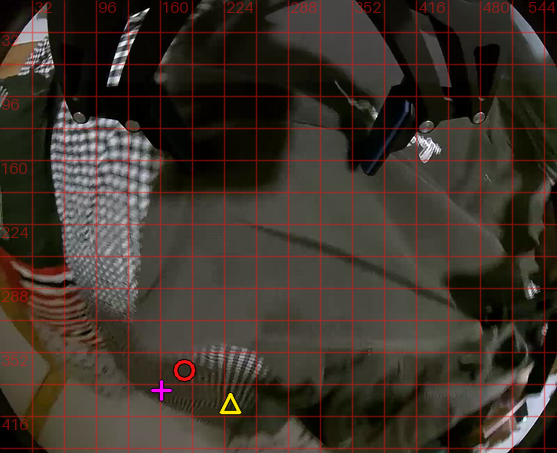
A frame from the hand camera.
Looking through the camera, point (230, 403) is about 0.443 meters away.
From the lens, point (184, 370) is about 0.382 meters away.
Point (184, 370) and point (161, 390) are 0.316 meters apart.
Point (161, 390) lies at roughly 0.495 meters from the camera.
